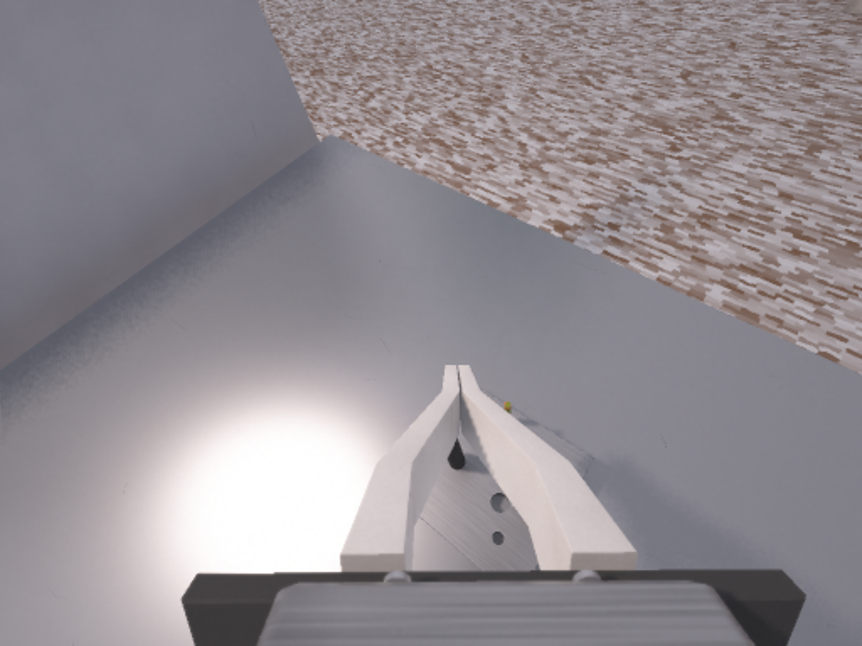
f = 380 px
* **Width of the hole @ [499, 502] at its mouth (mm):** 11
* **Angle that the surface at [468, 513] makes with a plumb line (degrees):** 90
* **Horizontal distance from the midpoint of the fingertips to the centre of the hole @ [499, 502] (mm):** 38
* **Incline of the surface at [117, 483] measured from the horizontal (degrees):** 0
